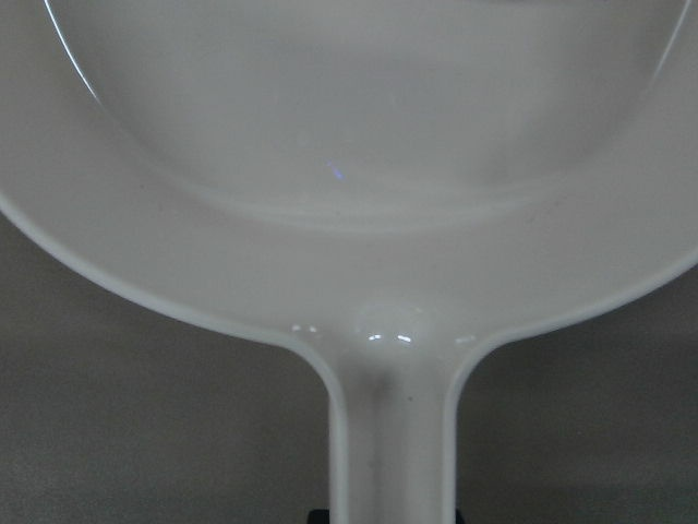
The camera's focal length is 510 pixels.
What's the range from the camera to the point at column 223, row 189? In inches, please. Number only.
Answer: 6.5
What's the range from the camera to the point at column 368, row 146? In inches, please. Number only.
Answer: 6.5
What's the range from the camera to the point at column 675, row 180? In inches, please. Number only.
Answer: 5.7
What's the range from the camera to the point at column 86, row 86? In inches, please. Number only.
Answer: 6.2
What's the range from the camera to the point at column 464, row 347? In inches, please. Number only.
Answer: 5.5
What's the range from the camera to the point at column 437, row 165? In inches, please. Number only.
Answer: 6.6
